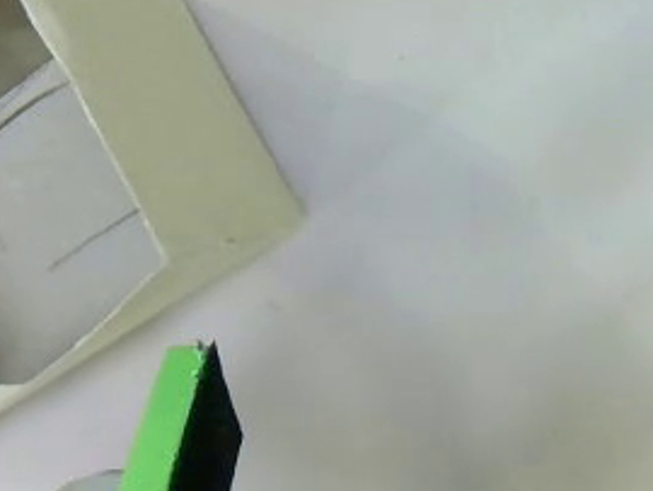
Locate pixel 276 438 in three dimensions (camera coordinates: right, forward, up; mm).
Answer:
(-15, 257, -57)

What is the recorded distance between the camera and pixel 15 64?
0.837ft

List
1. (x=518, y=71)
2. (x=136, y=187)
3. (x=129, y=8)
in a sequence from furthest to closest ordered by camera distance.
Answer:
(x=518, y=71) → (x=129, y=8) → (x=136, y=187)

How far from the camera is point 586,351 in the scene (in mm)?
232

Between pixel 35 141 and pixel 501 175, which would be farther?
pixel 35 141

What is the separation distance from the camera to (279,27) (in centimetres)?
24.6

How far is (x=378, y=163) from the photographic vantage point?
0.242 m

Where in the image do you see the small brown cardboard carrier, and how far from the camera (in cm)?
(119,146), 16.5 cm

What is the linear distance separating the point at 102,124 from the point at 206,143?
0.046 m

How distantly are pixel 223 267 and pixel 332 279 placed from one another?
0.034 metres

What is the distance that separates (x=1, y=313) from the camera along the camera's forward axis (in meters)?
0.277

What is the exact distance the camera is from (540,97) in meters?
0.229

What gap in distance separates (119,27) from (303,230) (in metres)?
0.083

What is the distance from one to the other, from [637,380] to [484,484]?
52 millimetres

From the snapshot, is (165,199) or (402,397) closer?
(165,199)

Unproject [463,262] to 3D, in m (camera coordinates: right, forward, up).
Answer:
(0.037, 0.238, -0.005)

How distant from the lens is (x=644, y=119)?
223mm

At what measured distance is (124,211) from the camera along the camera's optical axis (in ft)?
0.862
